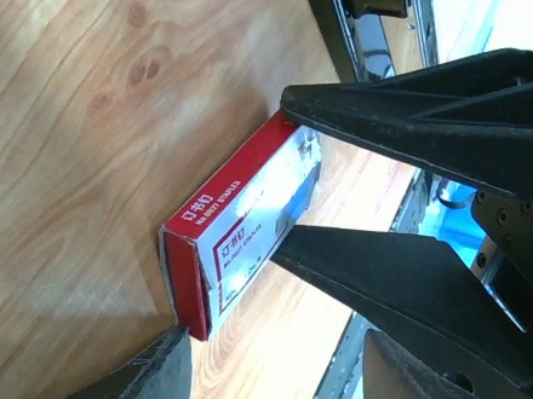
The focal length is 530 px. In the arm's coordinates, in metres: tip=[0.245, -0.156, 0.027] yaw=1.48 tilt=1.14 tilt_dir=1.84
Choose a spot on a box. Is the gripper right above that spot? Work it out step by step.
Box: at (223, 233)
Going straight down, the gripper lands at: (227, 323)
Gap right in the image ≈ -0.004 m
Gap up in the image ≈ 0.032 m
Image right, in the arm's axes = (cos(yaw), sin(yaw)) = (cos(1.48), sin(1.48)) = (0.091, 0.996)
Image up, in the arm's axes = (-sin(yaw), cos(yaw)) = (-0.996, 0.091)
Move = gap right × image right + gap up × image up = -0.004 × (0.091, 0.996) + 0.032 × (-0.996, 0.091) = (-0.032, -0.001) m
New position = tip + move = (0.245, -0.156) + (-0.032, -0.001) = (0.213, -0.157) m
Distance to move = √((-0.032)² + (-0.001)²) = 0.032 m
Lined up (within 0.02 m)? 0.032 ≥ 0.02, so no
